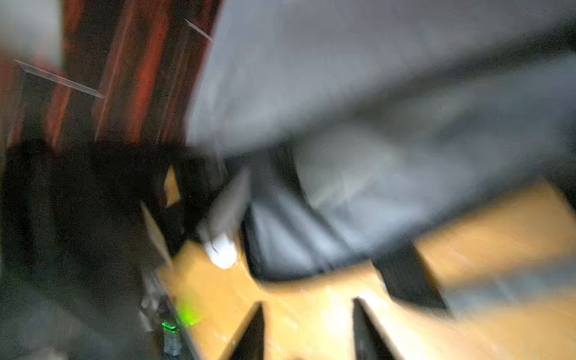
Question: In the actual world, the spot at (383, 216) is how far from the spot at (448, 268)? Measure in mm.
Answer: 62 mm

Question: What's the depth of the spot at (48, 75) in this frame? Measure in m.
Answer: 0.486 m

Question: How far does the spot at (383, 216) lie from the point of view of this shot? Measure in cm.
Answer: 21.1 cm

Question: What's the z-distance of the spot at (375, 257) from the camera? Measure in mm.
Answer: 212 mm

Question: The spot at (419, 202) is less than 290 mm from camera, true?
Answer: Yes

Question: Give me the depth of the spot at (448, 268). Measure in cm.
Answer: 17.4 cm

